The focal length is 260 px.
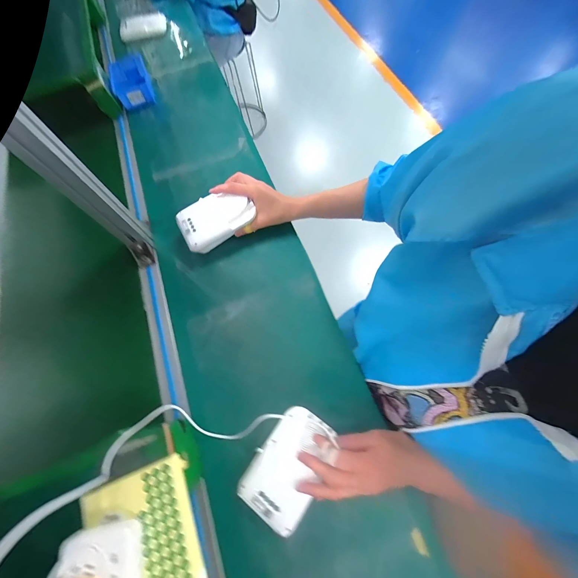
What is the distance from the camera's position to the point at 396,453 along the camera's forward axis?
0.344 meters

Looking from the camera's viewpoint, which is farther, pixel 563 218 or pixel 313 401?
pixel 313 401

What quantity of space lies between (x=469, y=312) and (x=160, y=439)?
15.26 inches

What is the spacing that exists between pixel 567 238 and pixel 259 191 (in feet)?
1.429

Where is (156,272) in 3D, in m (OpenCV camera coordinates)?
(-0.277, -0.034, 0.539)

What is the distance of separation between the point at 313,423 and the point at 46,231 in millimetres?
742

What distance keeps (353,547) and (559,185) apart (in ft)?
1.641

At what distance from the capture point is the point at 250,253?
0.542 m

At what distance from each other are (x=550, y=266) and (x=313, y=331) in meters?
0.332

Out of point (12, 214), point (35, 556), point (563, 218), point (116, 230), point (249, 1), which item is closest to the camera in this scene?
point (563, 218)

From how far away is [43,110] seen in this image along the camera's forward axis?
614 mm

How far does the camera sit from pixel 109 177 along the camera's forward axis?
2.554 ft

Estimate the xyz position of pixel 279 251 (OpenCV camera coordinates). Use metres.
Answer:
(-0.019, -0.077, 0.535)

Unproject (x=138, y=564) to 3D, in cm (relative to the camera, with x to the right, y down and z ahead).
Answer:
(-16.3, 29.8, 27.9)

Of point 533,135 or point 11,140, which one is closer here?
point 533,135

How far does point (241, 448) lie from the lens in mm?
424

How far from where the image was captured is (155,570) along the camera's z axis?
28.7 cm

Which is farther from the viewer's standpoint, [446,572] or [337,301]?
[337,301]

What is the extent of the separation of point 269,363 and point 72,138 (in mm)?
787

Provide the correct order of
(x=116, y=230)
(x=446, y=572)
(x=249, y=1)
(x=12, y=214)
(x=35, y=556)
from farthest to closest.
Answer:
(x=249, y=1)
(x=12, y=214)
(x=116, y=230)
(x=446, y=572)
(x=35, y=556)

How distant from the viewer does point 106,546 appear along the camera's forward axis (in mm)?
272

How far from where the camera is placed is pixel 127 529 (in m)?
0.283

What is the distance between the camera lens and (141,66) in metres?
0.709
